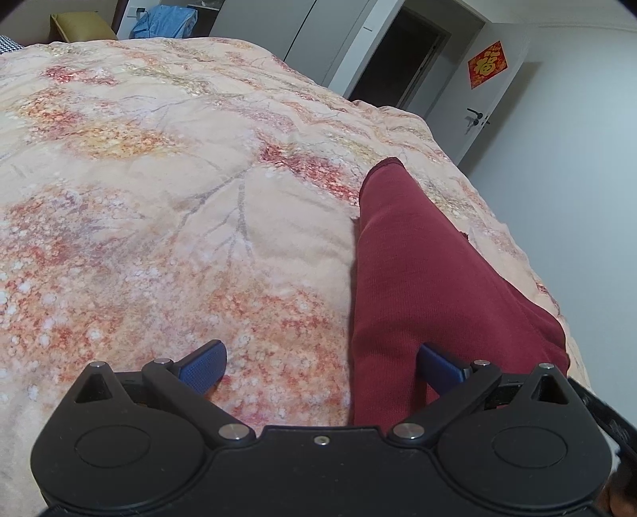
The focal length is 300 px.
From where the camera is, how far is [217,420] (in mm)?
63

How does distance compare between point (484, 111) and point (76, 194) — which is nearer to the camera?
point (76, 194)

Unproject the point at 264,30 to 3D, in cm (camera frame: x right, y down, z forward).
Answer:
(-51.5, -224.8, 201.5)

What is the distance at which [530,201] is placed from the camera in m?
1.64

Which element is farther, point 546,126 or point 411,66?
point 411,66

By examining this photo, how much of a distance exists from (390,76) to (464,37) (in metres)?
1.29

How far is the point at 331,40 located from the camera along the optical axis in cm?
210.5

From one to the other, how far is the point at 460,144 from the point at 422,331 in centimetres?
235.5

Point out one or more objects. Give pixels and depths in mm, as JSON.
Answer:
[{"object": "red garment", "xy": [429, 286], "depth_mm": 162}]

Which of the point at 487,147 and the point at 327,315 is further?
the point at 487,147

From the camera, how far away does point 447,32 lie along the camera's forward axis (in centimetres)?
274.0

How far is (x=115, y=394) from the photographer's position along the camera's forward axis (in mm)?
64

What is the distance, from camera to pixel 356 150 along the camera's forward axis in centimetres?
52.1

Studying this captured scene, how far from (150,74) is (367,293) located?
59.5 centimetres

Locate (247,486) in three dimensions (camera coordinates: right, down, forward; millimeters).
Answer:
(-14, 41, 45)

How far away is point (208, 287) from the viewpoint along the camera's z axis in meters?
0.17

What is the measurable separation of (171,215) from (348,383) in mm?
173

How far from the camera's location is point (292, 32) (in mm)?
2041
